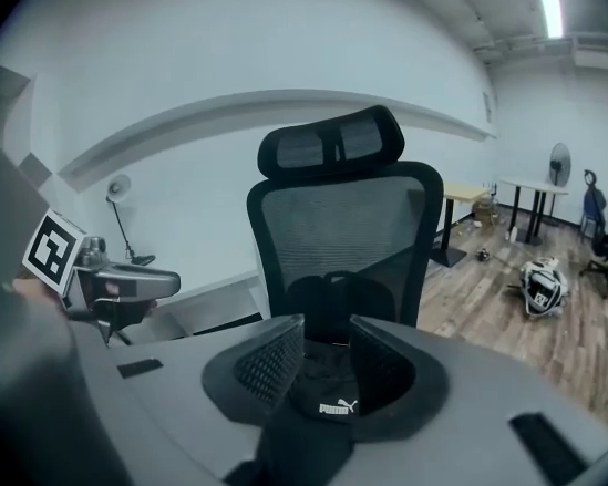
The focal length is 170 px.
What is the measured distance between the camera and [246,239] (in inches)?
40.60

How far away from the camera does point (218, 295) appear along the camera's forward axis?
109.6cm

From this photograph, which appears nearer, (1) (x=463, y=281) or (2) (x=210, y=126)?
(2) (x=210, y=126)

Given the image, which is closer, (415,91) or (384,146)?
(384,146)

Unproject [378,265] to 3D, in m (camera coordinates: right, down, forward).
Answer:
(0.187, 0.057, 0.396)

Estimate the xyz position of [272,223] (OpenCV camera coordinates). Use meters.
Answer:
(-0.094, -0.060, 0.505)

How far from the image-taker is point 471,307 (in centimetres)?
81.6

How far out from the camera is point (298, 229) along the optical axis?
1.570ft

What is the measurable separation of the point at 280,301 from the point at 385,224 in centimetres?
38.5

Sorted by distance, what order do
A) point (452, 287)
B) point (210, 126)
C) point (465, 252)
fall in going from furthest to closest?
point (465, 252)
point (452, 287)
point (210, 126)

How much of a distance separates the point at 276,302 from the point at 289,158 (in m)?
0.431

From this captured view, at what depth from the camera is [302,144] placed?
41.6 cm

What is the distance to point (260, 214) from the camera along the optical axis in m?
0.509

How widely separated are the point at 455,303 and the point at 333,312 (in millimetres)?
1114

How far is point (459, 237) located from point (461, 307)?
1234 millimetres

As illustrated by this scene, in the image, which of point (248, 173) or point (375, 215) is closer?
point (375, 215)

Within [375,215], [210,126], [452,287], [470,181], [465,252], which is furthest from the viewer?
[470,181]

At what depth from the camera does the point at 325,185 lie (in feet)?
1.414

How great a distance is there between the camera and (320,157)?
41.7 centimetres

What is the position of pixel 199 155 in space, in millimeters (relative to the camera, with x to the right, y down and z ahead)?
(-594, -480, 808)

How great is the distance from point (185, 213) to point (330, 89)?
43.99 inches

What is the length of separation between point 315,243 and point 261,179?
26.99 inches

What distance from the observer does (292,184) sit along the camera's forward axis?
18.34 inches
